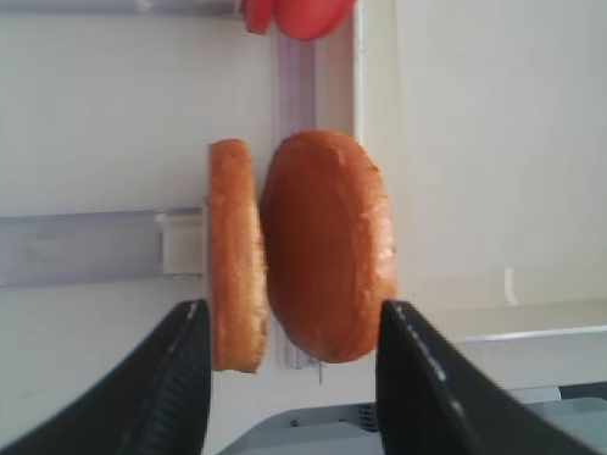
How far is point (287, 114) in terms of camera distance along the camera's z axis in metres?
0.29

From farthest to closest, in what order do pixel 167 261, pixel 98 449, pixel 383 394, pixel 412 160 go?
pixel 412 160, pixel 167 261, pixel 383 394, pixel 98 449

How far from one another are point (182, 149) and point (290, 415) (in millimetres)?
151

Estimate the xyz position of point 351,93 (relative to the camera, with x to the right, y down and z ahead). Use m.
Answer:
(0.024, -0.066, 0.292)

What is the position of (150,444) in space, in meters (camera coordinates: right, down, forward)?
(-0.019, 0.027, 0.077)

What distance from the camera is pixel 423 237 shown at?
1.033ft

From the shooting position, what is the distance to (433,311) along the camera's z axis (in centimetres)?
32.0

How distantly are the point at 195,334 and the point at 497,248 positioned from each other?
0.25 m

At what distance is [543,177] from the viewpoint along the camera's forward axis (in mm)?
321

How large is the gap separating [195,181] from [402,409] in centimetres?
20.7

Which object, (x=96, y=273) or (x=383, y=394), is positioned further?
(x=96, y=273)

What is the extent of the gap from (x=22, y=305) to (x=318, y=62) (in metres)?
0.18

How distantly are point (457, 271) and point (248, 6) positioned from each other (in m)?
0.17

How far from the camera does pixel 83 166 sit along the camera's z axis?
280 millimetres

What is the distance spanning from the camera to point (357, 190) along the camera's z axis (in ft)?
0.69

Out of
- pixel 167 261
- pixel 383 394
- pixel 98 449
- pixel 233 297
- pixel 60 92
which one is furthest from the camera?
pixel 60 92

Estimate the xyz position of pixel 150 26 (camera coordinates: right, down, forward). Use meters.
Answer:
(-0.073, -0.097, 0.280)

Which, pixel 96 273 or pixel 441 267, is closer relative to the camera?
pixel 96 273

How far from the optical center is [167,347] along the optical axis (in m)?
0.10

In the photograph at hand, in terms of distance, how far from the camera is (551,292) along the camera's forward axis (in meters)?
0.33

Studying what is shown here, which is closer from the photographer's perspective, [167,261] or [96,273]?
[167,261]

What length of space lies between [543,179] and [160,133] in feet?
0.66

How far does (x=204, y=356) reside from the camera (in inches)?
4.40
